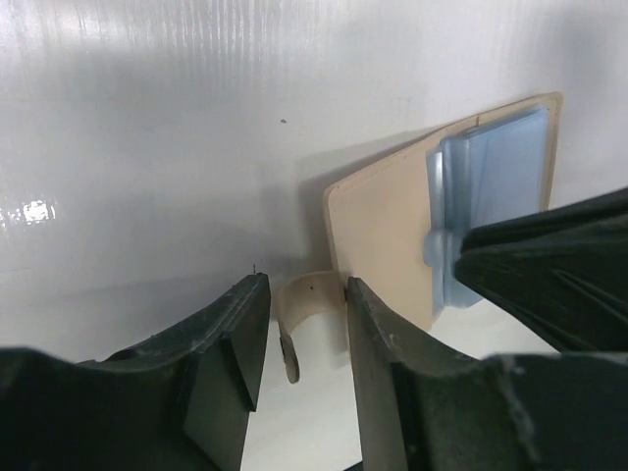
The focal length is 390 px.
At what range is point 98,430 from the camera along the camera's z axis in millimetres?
40

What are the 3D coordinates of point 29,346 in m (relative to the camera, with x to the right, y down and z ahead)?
(-0.094, 0.037, 0.126)

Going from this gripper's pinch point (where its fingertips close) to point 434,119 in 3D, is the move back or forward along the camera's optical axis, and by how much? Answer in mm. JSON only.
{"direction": "forward", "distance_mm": 20}

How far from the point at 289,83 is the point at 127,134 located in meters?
0.06

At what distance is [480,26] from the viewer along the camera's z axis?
0.16 meters

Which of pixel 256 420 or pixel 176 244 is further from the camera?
pixel 256 420

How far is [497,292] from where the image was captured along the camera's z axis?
0.15 m

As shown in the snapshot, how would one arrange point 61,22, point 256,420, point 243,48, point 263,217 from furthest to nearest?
point 256,420 → point 263,217 → point 243,48 → point 61,22

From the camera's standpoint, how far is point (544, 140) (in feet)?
0.66

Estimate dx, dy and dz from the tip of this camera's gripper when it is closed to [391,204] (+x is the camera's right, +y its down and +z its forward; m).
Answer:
(0.039, -0.030, 0.016)

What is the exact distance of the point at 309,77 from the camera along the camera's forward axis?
0.14m

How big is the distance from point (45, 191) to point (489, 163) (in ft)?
0.59

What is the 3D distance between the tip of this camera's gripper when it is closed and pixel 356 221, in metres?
0.03

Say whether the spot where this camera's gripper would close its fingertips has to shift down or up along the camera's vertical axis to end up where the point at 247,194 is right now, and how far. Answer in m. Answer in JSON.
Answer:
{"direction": "up", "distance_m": 0.031}

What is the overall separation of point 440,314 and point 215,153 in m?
0.15

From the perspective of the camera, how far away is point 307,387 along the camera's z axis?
0.623ft

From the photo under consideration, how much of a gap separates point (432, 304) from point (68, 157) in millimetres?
176

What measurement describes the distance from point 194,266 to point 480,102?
0.493ft

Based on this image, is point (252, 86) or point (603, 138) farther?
point (603, 138)

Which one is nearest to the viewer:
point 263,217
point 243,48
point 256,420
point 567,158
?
point 243,48

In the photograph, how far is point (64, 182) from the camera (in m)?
0.11

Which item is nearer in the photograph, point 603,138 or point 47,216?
point 47,216

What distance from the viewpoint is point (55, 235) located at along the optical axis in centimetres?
11.5

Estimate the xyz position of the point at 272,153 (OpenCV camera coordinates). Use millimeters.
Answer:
(-14, -30, 139)

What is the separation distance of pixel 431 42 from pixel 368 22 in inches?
1.28

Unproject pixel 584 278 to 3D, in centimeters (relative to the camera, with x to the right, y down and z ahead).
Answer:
(9.5, 1.5, 12.8)

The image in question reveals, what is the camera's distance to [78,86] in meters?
0.10
